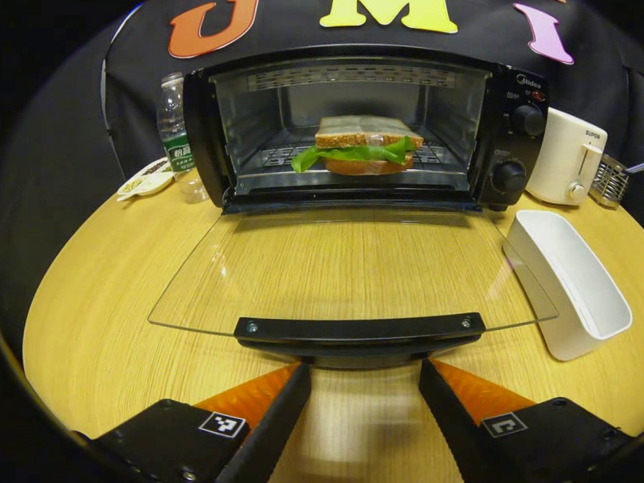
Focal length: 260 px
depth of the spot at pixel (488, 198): 8.3 inches
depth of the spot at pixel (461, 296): 6.6 inches
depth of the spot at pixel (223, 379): 5.6 inches
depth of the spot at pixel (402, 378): 5.2 inches
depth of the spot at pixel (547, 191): 9.1 inches
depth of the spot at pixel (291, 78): 9.3 inches
